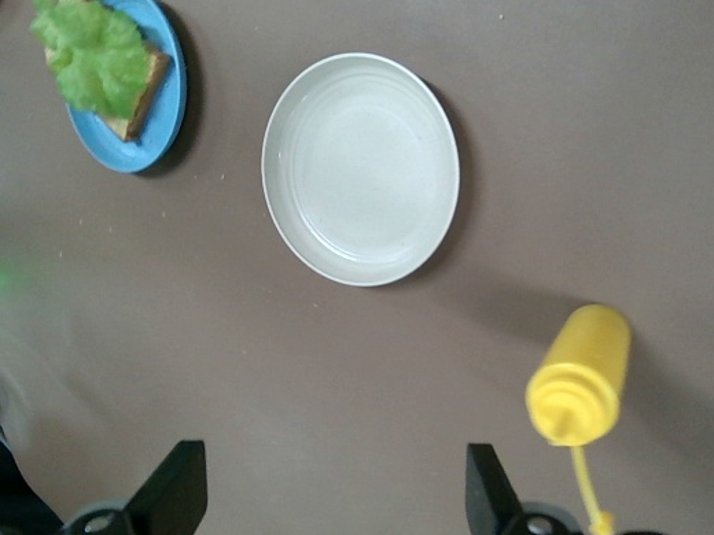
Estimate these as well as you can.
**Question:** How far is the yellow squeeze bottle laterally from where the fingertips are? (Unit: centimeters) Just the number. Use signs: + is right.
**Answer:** +12

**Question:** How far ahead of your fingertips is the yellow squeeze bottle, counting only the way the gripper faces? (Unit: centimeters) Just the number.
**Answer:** 12

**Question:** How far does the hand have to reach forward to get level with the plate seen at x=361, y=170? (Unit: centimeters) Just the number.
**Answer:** 33

